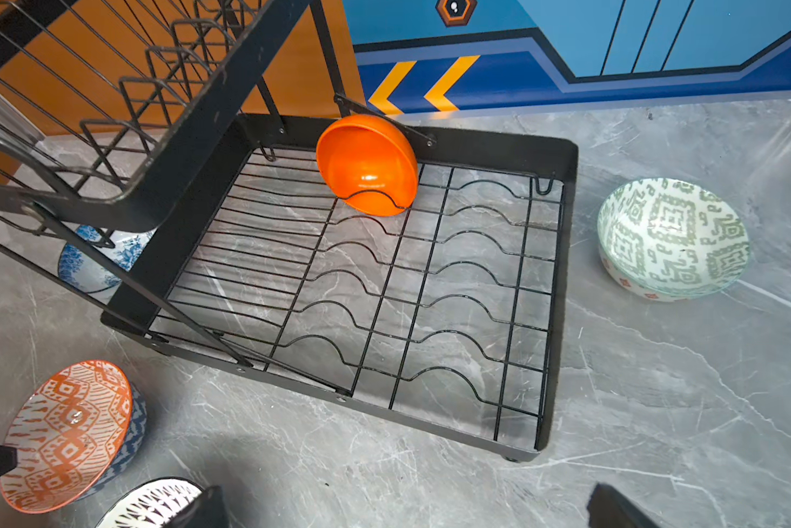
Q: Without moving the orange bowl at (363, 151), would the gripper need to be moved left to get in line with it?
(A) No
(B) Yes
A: (B)
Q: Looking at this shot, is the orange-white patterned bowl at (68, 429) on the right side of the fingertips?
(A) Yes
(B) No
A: (B)
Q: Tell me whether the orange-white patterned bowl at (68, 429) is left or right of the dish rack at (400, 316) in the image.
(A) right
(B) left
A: (B)
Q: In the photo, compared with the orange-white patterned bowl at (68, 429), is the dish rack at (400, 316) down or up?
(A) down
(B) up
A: (B)
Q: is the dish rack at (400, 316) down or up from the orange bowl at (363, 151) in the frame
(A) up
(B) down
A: (B)
